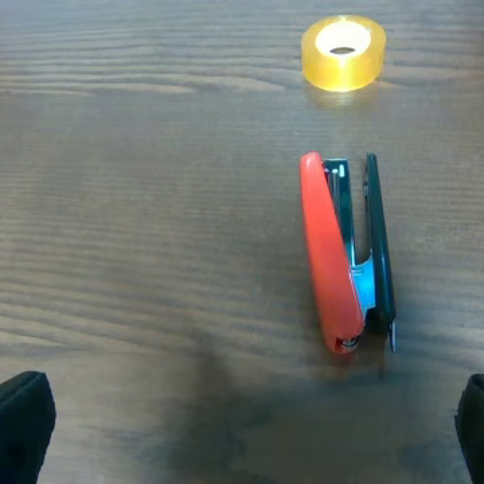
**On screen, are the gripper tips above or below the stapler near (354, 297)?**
Below.

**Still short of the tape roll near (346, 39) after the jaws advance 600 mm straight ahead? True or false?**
False.

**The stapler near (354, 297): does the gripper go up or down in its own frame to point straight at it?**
down

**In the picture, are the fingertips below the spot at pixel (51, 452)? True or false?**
False.

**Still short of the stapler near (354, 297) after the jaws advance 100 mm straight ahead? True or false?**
False.

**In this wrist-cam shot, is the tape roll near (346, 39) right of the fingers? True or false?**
True.

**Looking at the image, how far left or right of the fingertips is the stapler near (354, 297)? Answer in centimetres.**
right: 4.2

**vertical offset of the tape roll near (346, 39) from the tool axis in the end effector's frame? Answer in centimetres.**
up: 6.7

